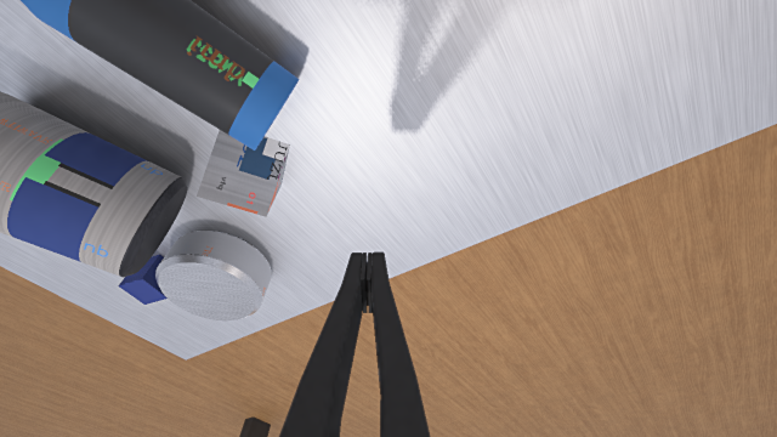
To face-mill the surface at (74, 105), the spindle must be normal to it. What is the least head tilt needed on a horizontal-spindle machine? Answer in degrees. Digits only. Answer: 90
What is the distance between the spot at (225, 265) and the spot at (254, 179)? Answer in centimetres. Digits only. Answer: 8.2
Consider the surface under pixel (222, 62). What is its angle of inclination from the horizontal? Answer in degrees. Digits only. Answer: 48
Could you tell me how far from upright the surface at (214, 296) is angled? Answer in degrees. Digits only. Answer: 90
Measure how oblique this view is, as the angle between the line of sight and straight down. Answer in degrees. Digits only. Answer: 41
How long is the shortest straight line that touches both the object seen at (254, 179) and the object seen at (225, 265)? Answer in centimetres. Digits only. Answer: 6.2
